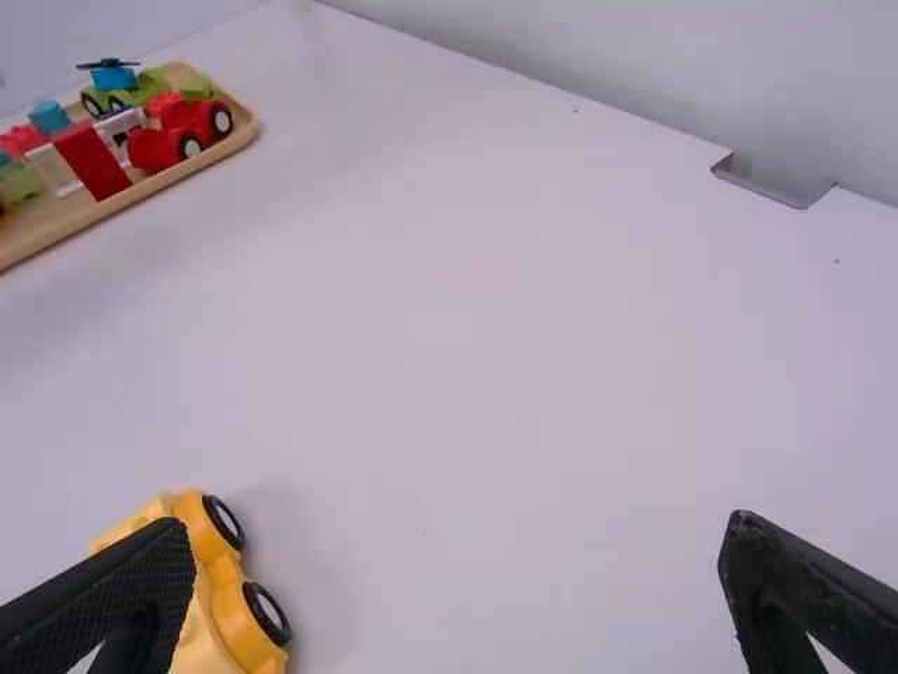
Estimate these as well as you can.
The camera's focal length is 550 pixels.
the car seen at (235, 631) distance from fingertips - 5.4 inches
